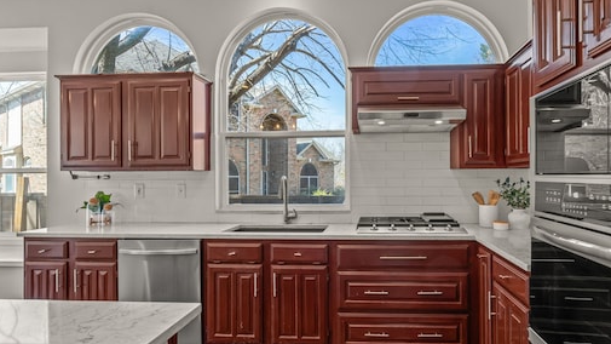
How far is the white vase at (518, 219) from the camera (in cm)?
321.5
